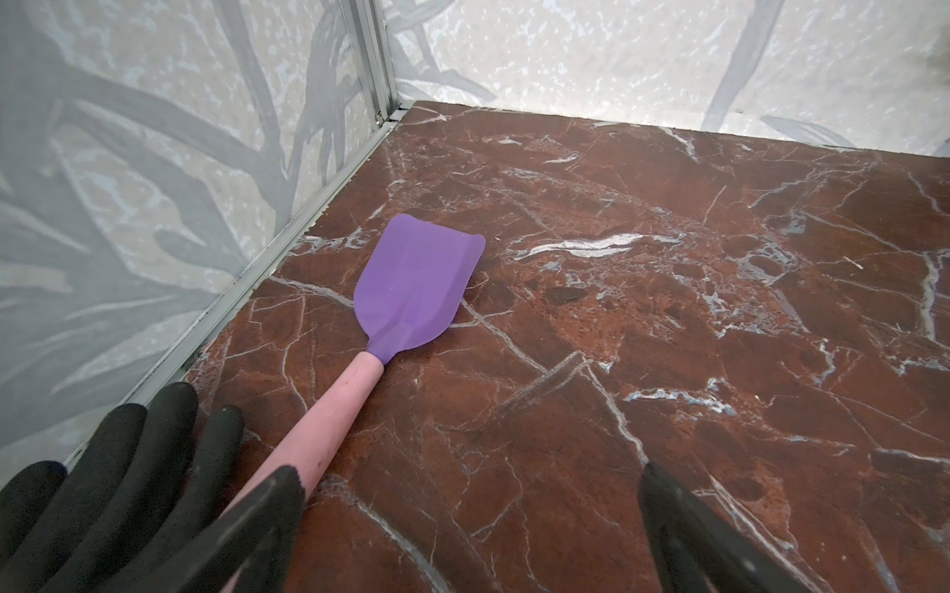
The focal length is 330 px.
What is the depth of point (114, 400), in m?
0.232
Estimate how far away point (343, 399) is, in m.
0.164
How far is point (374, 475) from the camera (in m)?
0.160
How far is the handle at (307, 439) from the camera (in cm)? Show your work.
Actual size ≈ 2.2 cm
Edge pixels: (293, 427), (331, 459)
Size in the image = √((331 - 293)² + (459 - 427)²) = 50 px
Distance from the camera = focal length × actual size / size in the image = 330 × 2.2 / 50 = 14.5 cm
